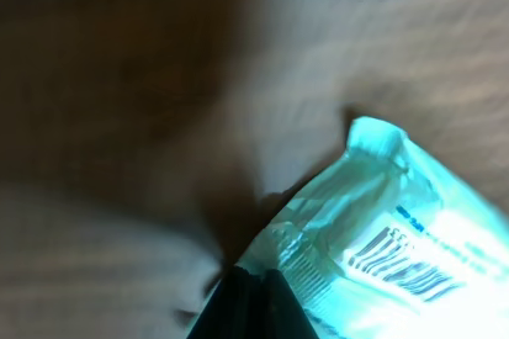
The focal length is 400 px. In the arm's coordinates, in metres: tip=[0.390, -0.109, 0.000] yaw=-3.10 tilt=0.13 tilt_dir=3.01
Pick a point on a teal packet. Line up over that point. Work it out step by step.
Teal packet: at (431, 286)
Where the gripper would land: (246, 266)
Offset right in the picture ≈ 0.047 m
Offset up in the picture ≈ -0.004 m
Picture right, in the arm's axes = (cos(yaw), sin(yaw)) = (cos(-3.10), sin(-3.10)) = (-0.999, -0.042)
Picture up, in the arm's axes = (-sin(yaw), cos(yaw)) = (0.042, -0.999)
Move = offset right × picture right + offset up × picture up = 0.047 × (-0.999, -0.042) + (-0.004) × (0.042, -0.999) = (-0.047, 0.002) m
New position = tip + move = (0.390, -0.109) + (-0.047, 0.002) = (0.343, -0.107) m
Length of the move = √((-0.047)² + 0.002²) = 0.047 m
Lined up before the move (within 0.02 m)? 0.047 ≥ 0.02, so no
